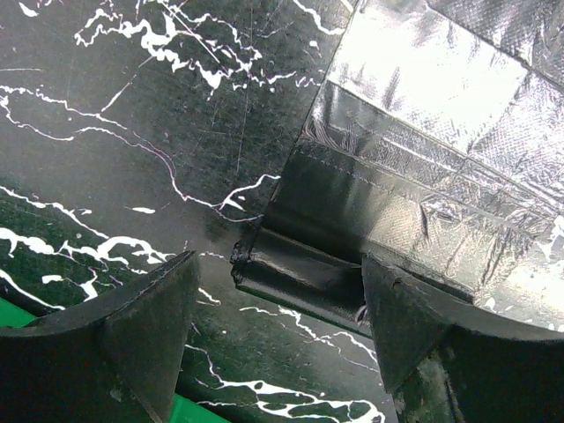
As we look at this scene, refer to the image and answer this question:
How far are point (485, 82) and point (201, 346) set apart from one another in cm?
18.4

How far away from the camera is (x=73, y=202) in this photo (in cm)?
15.8

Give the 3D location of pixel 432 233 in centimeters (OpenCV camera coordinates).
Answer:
(6.7, 0.8, 15.5)

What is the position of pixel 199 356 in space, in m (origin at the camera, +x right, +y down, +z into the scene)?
(-0.047, 0.080, 0.194)

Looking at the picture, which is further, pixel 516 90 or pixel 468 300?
pixel 468 300

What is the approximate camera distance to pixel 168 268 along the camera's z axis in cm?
11.7

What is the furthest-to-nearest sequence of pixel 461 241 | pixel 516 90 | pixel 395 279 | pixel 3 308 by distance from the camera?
pixel 3 308
pixel 461 241
pixel 516 90
pixel 395 279

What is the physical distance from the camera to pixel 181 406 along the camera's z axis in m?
0.20

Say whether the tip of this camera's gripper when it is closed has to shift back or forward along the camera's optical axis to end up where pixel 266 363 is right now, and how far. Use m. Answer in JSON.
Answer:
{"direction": "forward", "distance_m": 0.044}

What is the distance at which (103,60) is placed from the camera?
13.2cm

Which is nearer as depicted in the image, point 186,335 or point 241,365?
point 186,335

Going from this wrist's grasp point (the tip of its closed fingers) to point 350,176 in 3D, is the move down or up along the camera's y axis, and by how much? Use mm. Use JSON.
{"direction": "up", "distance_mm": 35}

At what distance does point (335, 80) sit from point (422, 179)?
0.06 metres

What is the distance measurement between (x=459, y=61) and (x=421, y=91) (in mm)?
16

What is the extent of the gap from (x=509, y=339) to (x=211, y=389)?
0.19 meters

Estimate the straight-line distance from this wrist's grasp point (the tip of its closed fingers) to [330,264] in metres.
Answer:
0.02

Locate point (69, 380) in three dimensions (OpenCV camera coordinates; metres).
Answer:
(-0.038, 0.029, 0.060)

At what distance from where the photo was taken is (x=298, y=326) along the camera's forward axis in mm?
181

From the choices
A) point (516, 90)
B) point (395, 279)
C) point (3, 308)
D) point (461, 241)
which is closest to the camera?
point (395, 279)

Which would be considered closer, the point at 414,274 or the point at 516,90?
the point at 516,90

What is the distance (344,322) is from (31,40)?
0.17 meters

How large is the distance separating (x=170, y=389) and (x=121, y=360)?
42 mm

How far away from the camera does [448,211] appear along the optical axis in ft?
0.49

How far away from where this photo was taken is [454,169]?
142 millimetres

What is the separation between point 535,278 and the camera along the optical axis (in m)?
0.16

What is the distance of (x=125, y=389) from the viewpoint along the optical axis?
8.1cm

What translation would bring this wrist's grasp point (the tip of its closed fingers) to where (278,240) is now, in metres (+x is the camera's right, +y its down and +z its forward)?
(0.000, -0.008, 0.004)
